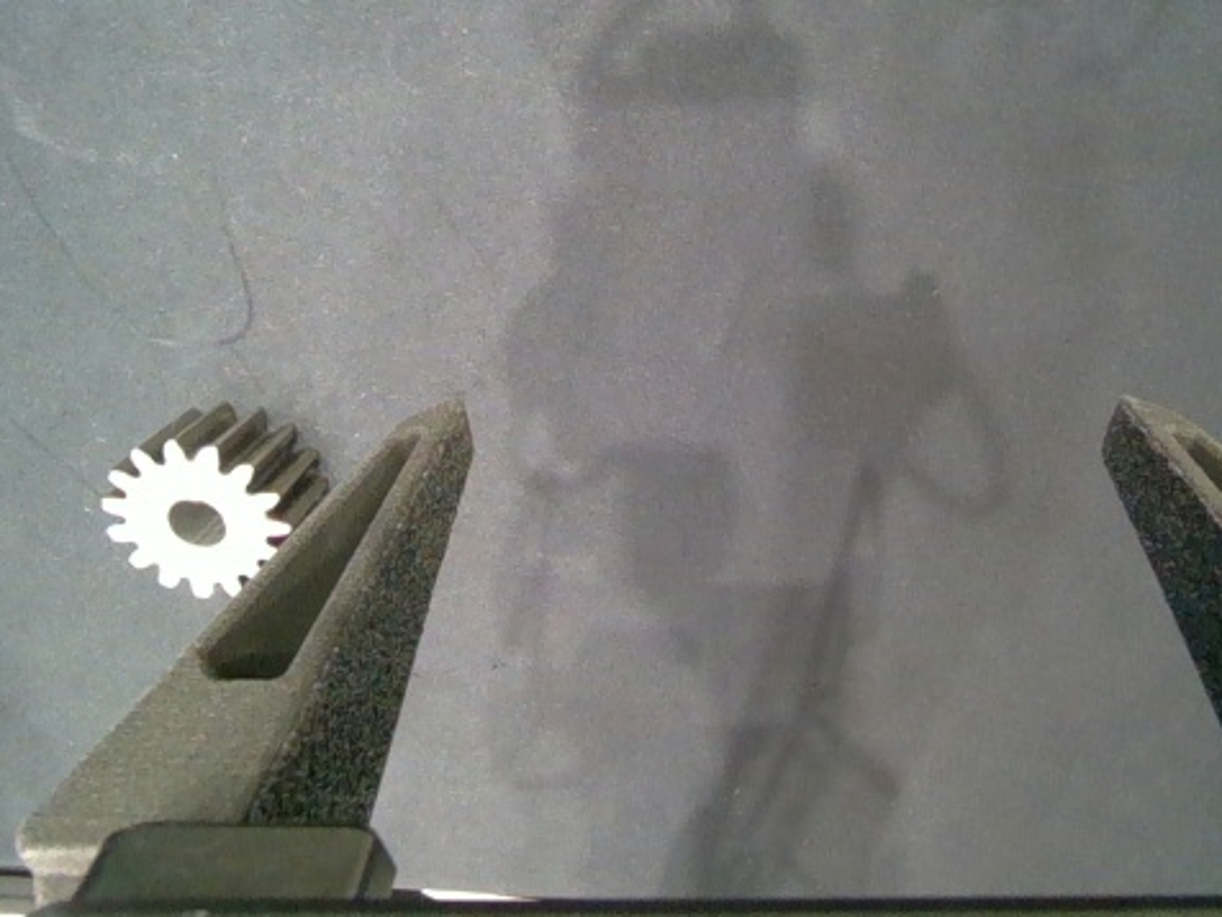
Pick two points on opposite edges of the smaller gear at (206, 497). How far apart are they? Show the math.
True span ≈ 5.1 cm
Opposite edges: (142, 567), (267, 433)
Apparent span = √((267 - 142)² + (567 - 433)²) = 183 px
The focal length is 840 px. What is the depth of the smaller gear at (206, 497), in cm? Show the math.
Distance = focal length · true span / apparent span = 840 · 5.1 / 183 = 23.4 cm
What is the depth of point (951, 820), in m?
0.34
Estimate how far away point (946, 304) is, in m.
0.25
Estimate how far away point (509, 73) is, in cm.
21.8
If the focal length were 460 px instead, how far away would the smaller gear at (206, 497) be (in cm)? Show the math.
Distance = focal length · true span / apparent span = 460 · 5.1 / 183 = 12.8 cm
